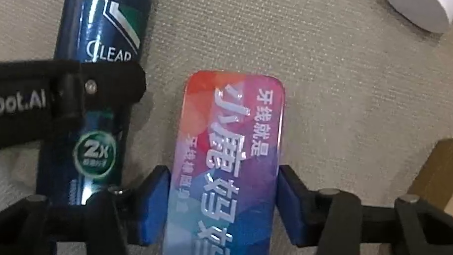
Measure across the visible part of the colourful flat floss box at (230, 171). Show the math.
True size ≈ 3.6 cm
Edges: (173, 165), (277, 177)
Size in the image = √((277 − 173)² + (177 − 165)²) = 105 px
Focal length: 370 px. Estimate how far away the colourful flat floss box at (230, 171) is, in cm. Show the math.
Depth = focal length × true size ÷ size in the image = 370 × 3.6 ÷ 105 = 12.7 cm
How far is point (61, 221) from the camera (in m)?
0.08
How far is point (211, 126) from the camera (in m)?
0.12
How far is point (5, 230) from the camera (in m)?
0.07
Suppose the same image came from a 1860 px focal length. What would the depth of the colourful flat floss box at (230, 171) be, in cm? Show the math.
Depth = focal length × true size ÷ size in the image = 1860 × 3.6 ÷ 105 = 63.8 cm
